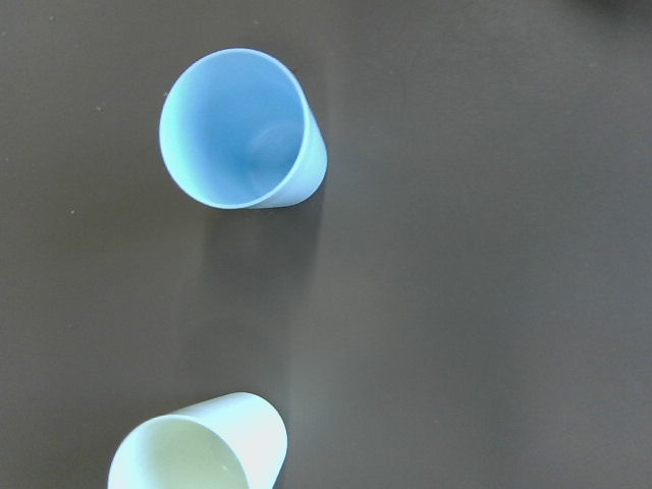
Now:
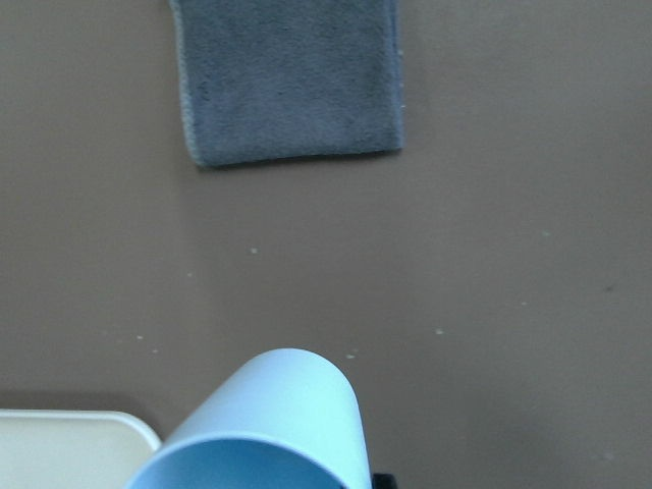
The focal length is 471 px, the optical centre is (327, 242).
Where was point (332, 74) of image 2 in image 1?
out of view
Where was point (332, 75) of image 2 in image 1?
out of view
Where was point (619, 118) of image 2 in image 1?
out of view
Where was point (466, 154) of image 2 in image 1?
out of view
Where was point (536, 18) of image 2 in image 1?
out of view
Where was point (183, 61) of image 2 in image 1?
out of view
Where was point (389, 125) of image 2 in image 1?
out of view
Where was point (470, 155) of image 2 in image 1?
out of view
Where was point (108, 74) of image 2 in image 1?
out of view
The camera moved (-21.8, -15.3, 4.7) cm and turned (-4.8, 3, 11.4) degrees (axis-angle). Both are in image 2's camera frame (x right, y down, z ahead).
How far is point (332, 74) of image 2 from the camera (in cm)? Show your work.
In image 1: out of view, so can't triangulate
Depth ≈ 25.8 cm
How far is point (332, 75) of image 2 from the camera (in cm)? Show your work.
In image 1: out of view, so can't triangulate
Depth ≈ 25.8 cm
